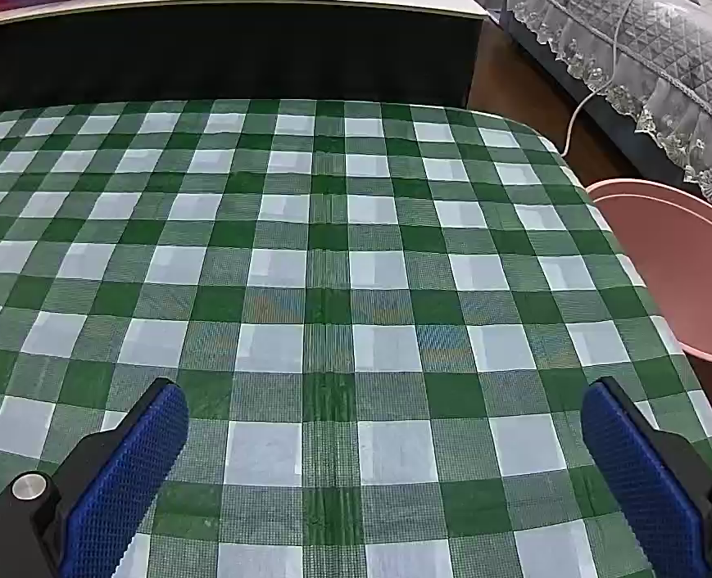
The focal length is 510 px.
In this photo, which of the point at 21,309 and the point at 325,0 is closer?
the point at 21,309

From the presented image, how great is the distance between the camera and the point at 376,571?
174mm

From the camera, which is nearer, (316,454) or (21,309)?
(316,454)

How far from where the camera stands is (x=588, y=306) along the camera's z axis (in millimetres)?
283

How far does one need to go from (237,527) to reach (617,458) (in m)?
0.149

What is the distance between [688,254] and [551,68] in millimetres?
1043

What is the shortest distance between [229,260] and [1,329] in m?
0.146

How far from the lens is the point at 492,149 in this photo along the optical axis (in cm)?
40.9

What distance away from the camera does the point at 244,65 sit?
1.362 feet

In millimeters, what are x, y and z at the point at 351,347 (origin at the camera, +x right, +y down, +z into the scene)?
(-3, 29, 252)

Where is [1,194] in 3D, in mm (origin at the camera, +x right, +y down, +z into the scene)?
(-280, -66, 319)

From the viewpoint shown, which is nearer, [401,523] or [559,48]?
[401,523]

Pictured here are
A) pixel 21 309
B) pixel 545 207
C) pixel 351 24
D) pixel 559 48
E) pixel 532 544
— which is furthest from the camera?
pixel 559 48

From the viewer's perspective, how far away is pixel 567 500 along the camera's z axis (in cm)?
19.7

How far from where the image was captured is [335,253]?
302mm

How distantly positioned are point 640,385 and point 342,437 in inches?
6.39

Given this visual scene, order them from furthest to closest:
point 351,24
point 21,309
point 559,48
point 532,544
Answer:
point 559,48
point 351,24
point 21,309
point 532,544

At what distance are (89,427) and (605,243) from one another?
0.336 m

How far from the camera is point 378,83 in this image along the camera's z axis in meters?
0.439

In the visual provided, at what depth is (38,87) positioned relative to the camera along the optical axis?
1.335 ft

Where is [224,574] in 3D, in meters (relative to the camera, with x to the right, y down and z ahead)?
(-0.052, 0.111, 0.168)

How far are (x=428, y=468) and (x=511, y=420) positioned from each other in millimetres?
48

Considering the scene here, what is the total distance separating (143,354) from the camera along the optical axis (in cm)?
23.8
